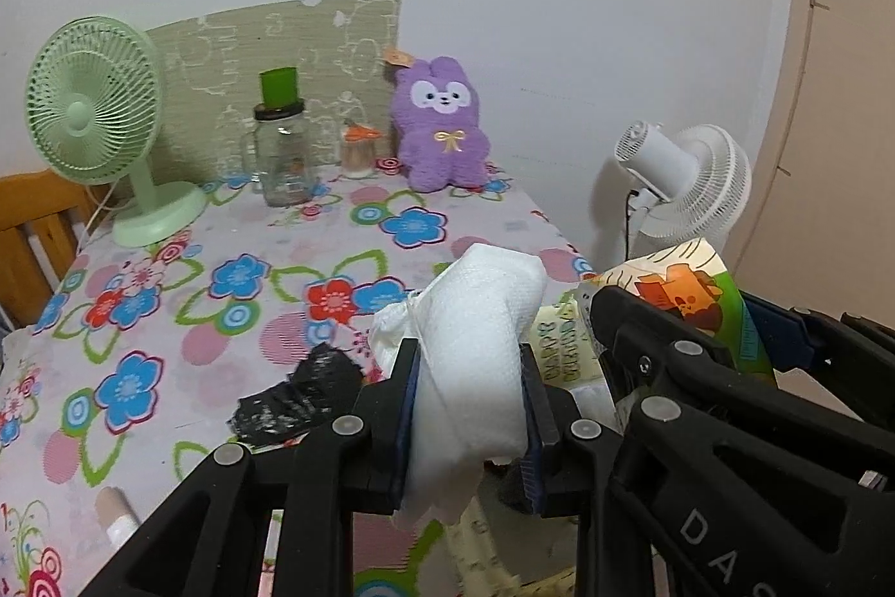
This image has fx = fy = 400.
Operator: Compute the depth of the white cloth near (474, 312) in camera coordinates. Give it in m.
Robot: 0.10 m
Operator: Width of the purple plush greater than 0.2 m? Reply YES or NO.
Robot: NO
Operator: distance from camera to the small jar near (274, 152) (m)?
Robot: 0.47 m
Operator: For the log: distance between the purple plush near (434, 106) and the small jar near (274, 152) (m)?
Robot: 0.24 m
